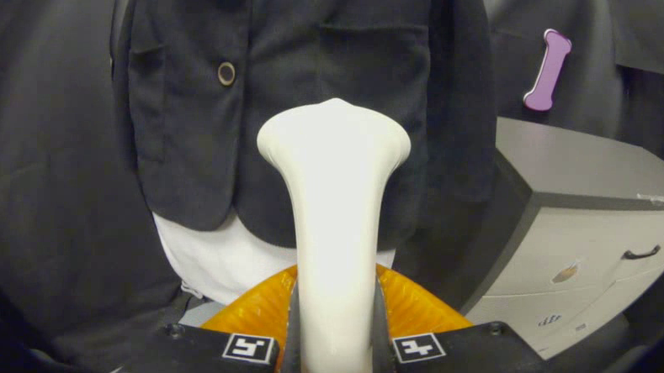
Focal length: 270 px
1. What depth would a depth sensor at the camera report for the white shirt located at (215, 255)? (in cm)
30.0 centimetres
2. Distance between the point at (160, 73) and the black jacket located at (316, 61) please
(in cm)
19.2 centimetres
3. distance the point at (507, 151) and the white shirt located at (215, 255)
(in cm)
36.2 centimetres
4. depth from camera for the black jacket located at (316, 61)
(in cm)
21.7 centimetres
5. Work out how far the point at (507, 151) is from the camera's viewpoint. (in cm)
24.9 centimetres
6. Guess how far the point at (525, 249) is from the lens. (in cm)
22.2 centimetres
7. i need the depth for the point at (200, 74)
(in cm)
23.7 centimetres
